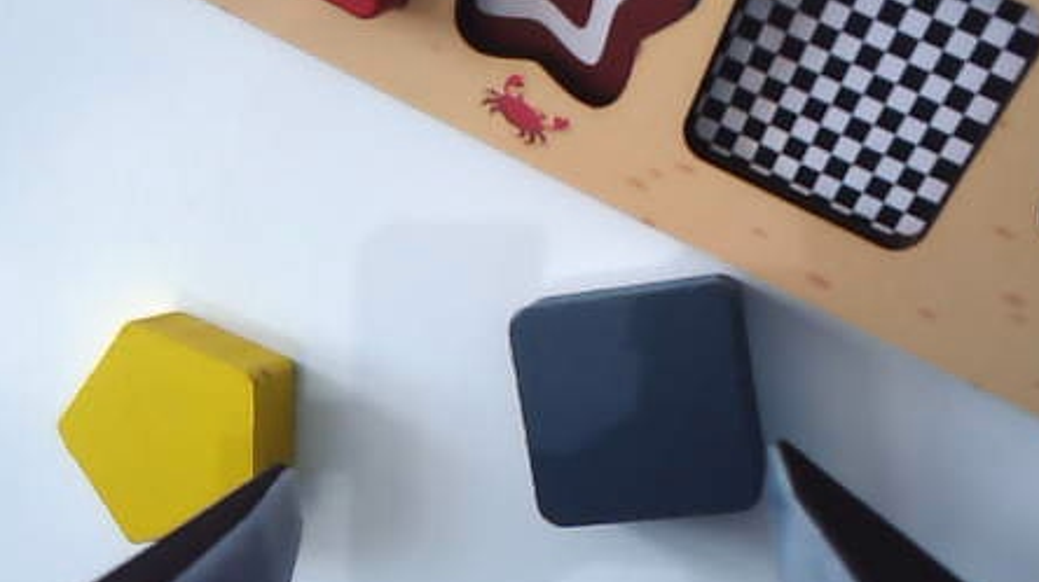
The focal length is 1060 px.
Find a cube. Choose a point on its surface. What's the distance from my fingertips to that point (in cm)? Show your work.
Where the fingertips would meet: at (530, 485), depth ≈ 13.7 cm
Cube: at (642, 400), depth ≈ 14.5 cm
Forward = object depth - fingertip depth = 14.5 - 13.7 = 0.8 cm
Right of the fingertips ≈ 1.5 cm
Down from the fingertips ≈ -1.0 cm
Total distance = sqrt(forward^2 + right^2 + down^2) = sqrt(0.8^2 + 1.5^2 + (-1.0)^2) = 2.0 cm
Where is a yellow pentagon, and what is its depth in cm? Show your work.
Pixel: (179, 424)
Edge pixels: (79, 469), (277, 353)
Span in pixels = sqrt((277 - 79)^2 + (469 - 353)^2) = 229 px
True span ≈ 3.7 cm
Depth = focal length * true span / span in pixels = 1060 * 3.7 / 229 = 17.1 cm
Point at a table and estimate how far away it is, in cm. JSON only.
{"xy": [115, 136], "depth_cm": 16.8}
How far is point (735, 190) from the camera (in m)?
0.14
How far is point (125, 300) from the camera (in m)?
0.17
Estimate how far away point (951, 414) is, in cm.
14.4
